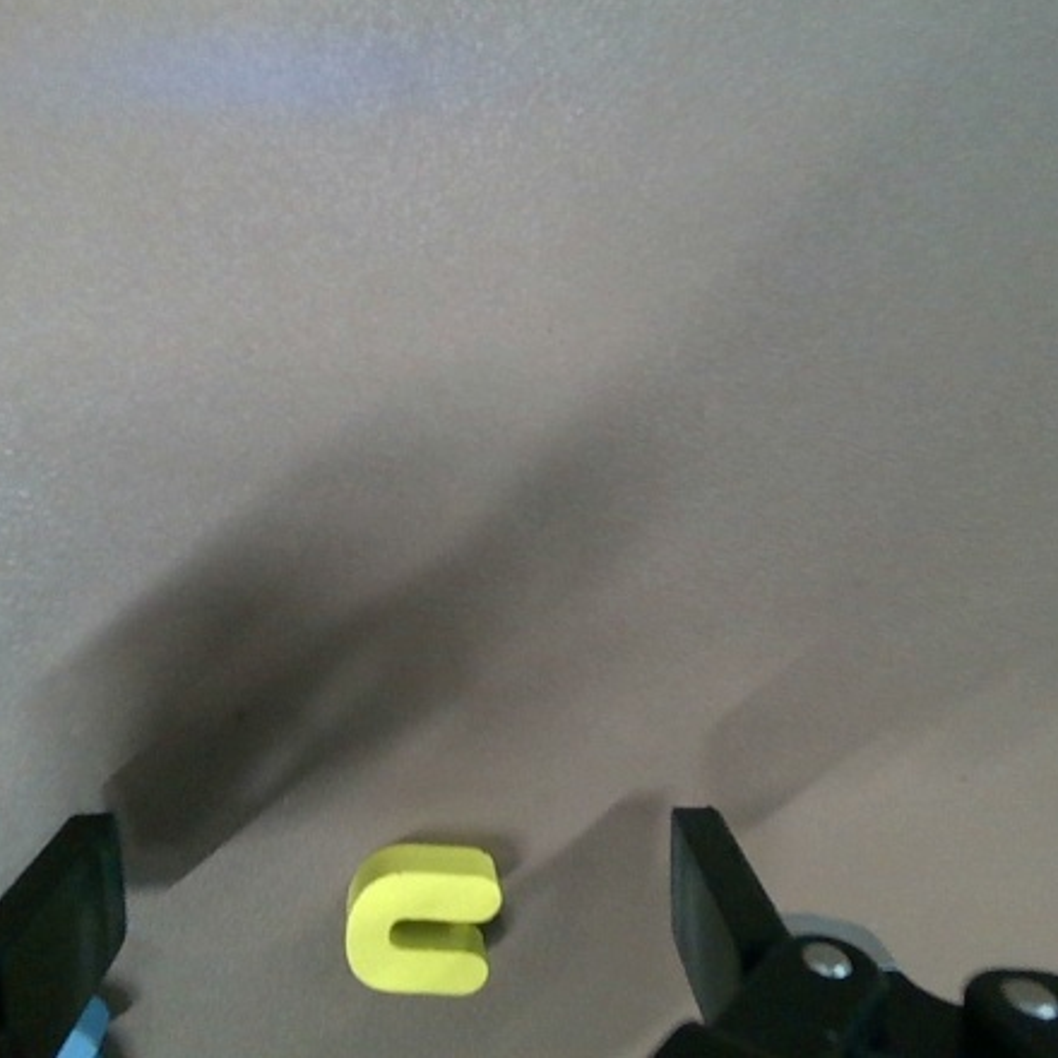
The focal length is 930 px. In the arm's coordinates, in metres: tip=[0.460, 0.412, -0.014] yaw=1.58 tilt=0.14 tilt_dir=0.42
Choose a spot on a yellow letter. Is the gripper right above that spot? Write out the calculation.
Yellow letter: pixel (419, 900)
Spot straight below the gripper: (398, 823)
Gap right in the image: about 0.003 m
Gap up in the image: about -0.002 m
Image right, in the arm's axes = (cos(yaw), sin(yaw)) = (cos(1.58), sin(1.58)) = (-0.009, 1.000)
Image up, in the arm's axes = (-sin(yaw), cos(yaw)) = (-1.000, -0.009)
Move = gap right * image right + gap up * image up = 0.003 * (-0.009, 1.000) + (-0.002) * (-1.000, -0.009) = (0.002, 0.003) m
New position = tip + move = (0.460, 0.412) + (0.002, 0.003) = (0.462, 0.415) m
Length of the move = sqrt(0.002^2 + 0.003^2) = 0.004 m
Lined up (within 0.02 m)? 0.004 < 0.02, so yes
